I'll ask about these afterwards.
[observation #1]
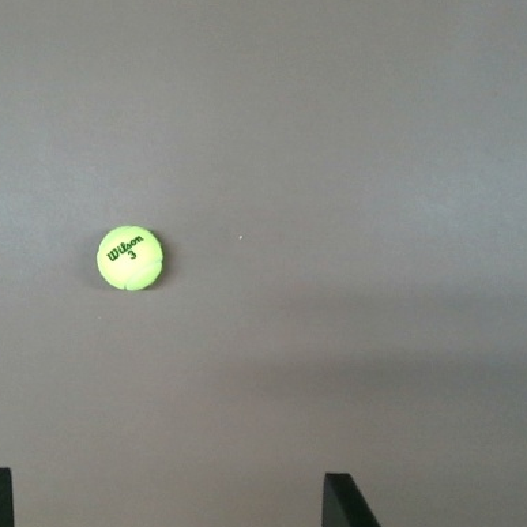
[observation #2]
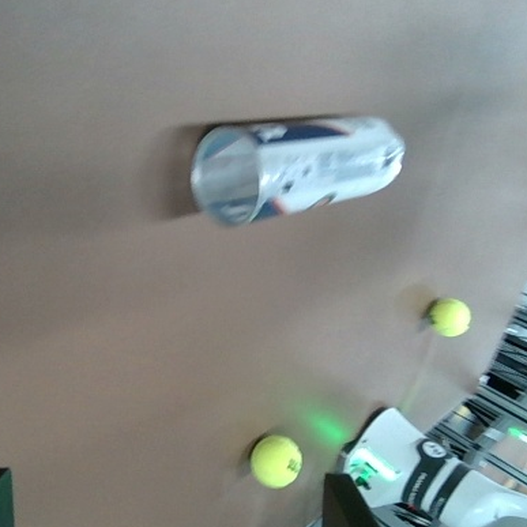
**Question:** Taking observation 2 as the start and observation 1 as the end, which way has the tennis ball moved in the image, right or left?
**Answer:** left

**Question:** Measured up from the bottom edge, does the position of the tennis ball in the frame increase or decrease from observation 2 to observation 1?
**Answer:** increase

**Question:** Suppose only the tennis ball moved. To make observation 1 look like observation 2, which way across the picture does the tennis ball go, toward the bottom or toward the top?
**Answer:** toward the bottom

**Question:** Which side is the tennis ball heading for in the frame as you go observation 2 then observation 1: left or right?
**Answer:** left

